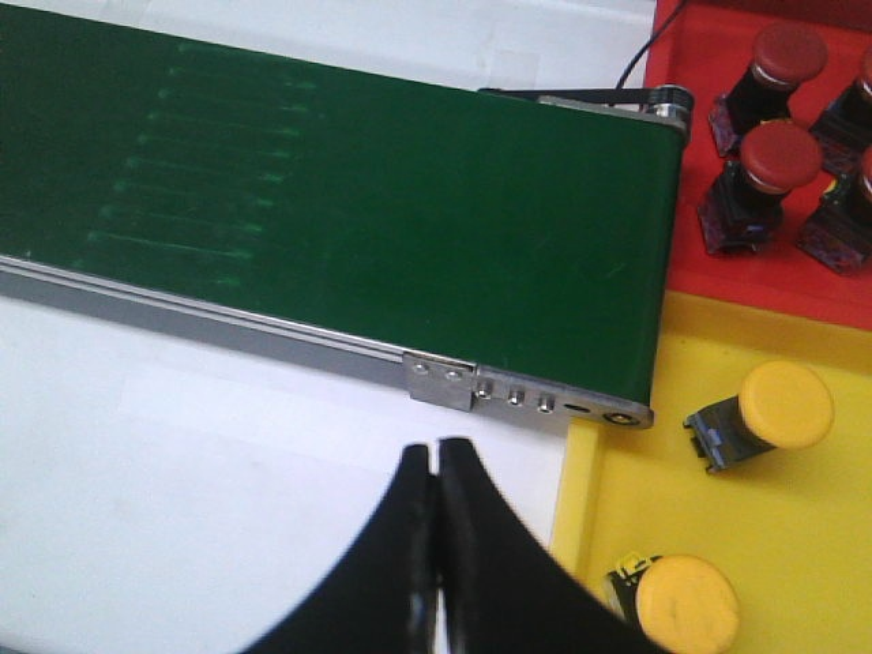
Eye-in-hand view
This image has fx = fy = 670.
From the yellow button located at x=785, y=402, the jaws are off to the left as seen in the photo.
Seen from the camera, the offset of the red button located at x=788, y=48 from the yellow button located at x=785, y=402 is 0.040 meters right, 0.176 meters up and 0.074 meters forward.
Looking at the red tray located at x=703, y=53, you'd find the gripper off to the left in this shot.
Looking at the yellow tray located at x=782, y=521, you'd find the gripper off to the left in this shot.
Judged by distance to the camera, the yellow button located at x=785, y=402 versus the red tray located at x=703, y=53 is closer.
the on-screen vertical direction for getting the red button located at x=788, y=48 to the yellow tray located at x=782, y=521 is down
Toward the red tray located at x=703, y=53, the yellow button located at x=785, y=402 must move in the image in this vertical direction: up.
